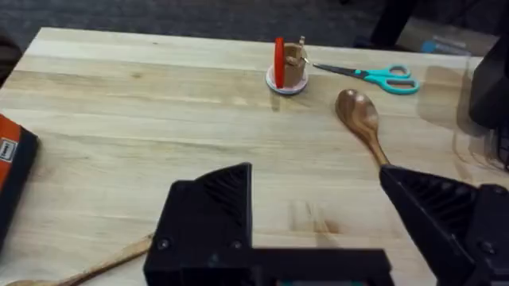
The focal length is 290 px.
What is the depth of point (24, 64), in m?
0.59
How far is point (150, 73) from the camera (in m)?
0.59
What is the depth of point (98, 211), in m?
0.43
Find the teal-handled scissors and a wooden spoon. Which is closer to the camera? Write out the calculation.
Teal-handled scissors: pixel (393, 82), depth ~ 58.2 cm
Wooden spoon: pixel (355, 111), depth ~ 52.3 cm
Depths: 52.3 < 58.2
Closer: wooden spoon
